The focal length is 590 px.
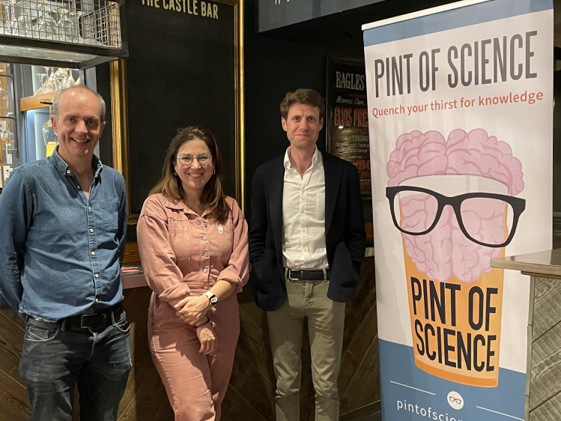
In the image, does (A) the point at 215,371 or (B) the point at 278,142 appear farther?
(B) the point at 278,142

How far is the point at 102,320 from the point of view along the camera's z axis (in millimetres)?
2135

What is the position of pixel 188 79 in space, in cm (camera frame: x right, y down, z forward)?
(-57, -81, 361)

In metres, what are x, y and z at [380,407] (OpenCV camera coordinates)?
(0.67, 1.32, 3.96)

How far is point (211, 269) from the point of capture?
2475 millimetres

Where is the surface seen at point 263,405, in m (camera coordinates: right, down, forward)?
(-0.10, 1.09, 3.28)

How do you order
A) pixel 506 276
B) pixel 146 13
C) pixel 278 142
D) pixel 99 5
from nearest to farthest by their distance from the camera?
pixel 506 276
pixel 99 5
pixel 146 13
pixel 278 142

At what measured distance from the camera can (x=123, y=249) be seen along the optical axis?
236cm

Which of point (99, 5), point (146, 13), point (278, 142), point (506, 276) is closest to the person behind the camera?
point (506, 276)

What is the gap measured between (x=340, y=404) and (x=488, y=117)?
210 cm

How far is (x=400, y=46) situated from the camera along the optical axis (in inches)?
102

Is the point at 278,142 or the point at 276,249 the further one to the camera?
the point at 278,142

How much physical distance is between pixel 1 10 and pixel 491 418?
2.77m

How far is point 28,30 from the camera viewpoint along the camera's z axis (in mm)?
2580

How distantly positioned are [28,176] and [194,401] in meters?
1.09

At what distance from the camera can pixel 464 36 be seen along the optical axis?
2378 millimetres

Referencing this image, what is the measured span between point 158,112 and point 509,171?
80.4 inches

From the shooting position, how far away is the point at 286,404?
289cm

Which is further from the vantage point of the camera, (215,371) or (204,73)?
(204,73)

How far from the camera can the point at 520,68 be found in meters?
2.24

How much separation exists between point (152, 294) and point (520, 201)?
159 cm

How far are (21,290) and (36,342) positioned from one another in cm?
22

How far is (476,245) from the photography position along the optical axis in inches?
95.5
